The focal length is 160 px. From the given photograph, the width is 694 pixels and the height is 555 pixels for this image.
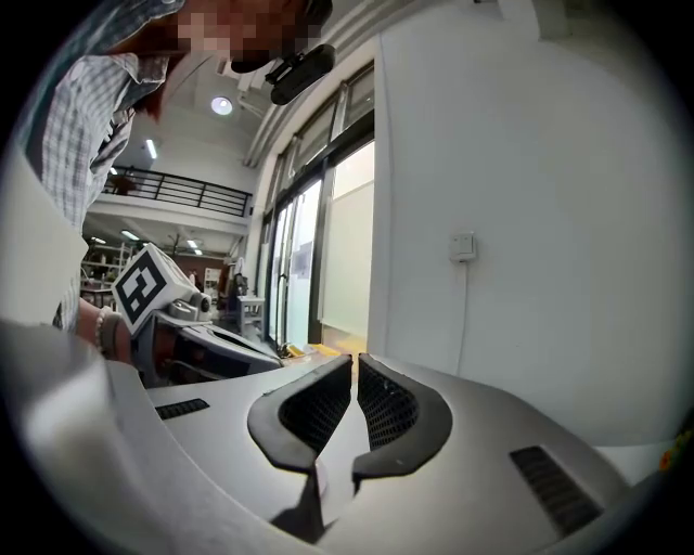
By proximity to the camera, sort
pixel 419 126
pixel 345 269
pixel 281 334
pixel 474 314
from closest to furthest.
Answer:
pixel 474 314, pixel 419 126, pixel 345 269, pixel 281 334

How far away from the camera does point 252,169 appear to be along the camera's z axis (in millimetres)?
4032

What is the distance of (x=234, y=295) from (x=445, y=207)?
3.666 meters

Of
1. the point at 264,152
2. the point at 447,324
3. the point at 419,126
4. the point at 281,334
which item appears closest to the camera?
the point at 447,324

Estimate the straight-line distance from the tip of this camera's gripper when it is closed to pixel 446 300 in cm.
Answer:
49.3

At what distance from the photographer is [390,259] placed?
2.170 ft

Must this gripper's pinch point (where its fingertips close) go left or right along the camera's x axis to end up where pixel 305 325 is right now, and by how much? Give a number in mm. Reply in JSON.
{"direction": "left", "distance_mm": 510}

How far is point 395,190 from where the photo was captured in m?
0.675

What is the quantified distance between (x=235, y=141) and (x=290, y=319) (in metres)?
5.521

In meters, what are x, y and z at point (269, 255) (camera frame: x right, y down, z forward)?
(-1.521, -0.340, 2.806)

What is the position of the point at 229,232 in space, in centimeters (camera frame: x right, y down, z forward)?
(-337.6, -113.3, 381.1)

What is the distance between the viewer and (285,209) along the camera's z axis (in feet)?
8.514

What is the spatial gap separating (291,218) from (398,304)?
7.195ft

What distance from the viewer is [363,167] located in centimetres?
132.5

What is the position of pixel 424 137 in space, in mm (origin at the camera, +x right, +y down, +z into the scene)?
(319, -607, 568)

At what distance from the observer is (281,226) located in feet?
8.845

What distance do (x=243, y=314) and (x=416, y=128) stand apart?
335.3 cm

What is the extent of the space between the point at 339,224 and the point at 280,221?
1837 millimetres

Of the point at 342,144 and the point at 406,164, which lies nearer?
the point at 406,164

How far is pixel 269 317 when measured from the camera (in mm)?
2606

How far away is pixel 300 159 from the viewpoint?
102.09 inches

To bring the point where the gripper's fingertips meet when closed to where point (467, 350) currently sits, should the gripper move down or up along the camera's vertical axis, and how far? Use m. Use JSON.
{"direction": "down", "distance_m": 0.182}

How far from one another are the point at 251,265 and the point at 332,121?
10.688ft

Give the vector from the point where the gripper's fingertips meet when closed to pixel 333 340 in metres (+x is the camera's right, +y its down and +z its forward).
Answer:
(-0.166, 0.554, 1.307)

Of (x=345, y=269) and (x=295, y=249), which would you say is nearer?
(x=345, y=269)

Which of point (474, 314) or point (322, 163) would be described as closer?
point (474, 314)

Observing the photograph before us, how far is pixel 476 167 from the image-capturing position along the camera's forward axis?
0.421 m
